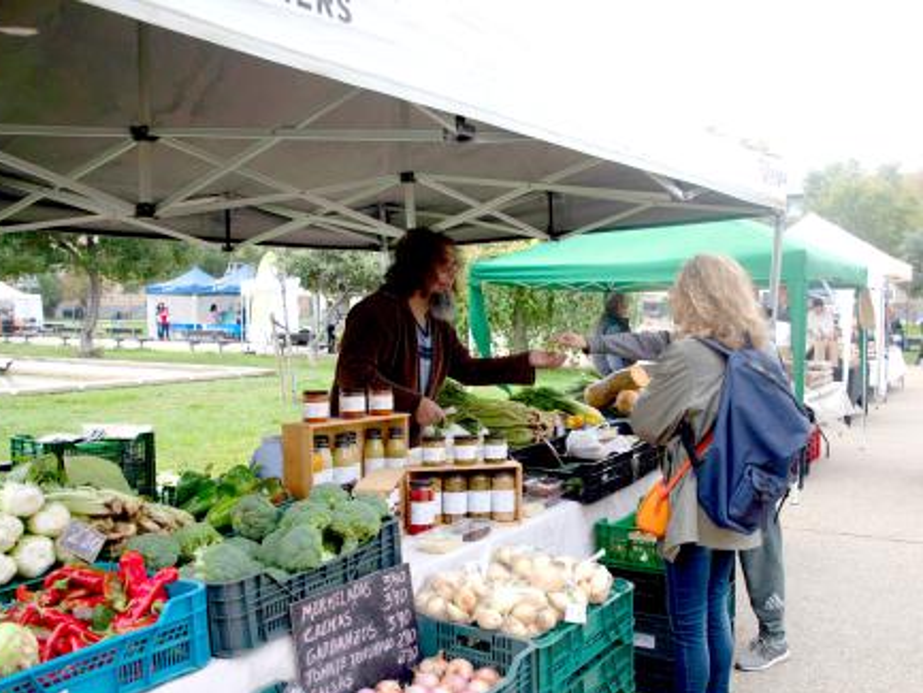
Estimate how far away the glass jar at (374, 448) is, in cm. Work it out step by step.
Edge pixels: (373, 428), (373, 471)
Physical size ~ 17.3 cm
Size in pixels = 471 - 428 = 43 px
Focal length ~ 890 px
Distance from the camera = focal length * physical size / size in pixels = 890 * 17.3 / 43 = 358.1 cm
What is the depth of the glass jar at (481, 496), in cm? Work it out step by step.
Edge pixels: (478, 473), (479, 518)
Physical size ~ 18.0 cm
Size in pixels = sqrt((479 - 478)**2 + (518 - 473)**2) = 45 px
Distance from the camera = focal length * physical size / size in pixels = 890 * 18.0 / 45 = 356.0 cm
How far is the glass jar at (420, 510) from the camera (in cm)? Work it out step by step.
Edge pixels: (421, 478), (420, 533)
Physical size ~ 20.4 cm
Size in pixels = sqrt((421 - 420)**2 + (533 - 478)**2) = 55 px
Distance from the camera = focal length * physical size / size in pixels = 890 * 20.4 / 55 = 330.1 cm
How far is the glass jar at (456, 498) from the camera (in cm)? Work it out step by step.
Edge pixels: (454, 473), (454, 521)
Physical size ~ 18.9 cm
Size in pixels = 521 - 473 = 48 px
Distance from the camera = focal length * physical size / size in pixels = 890 * 18.9 / 48 = 350.4 cm
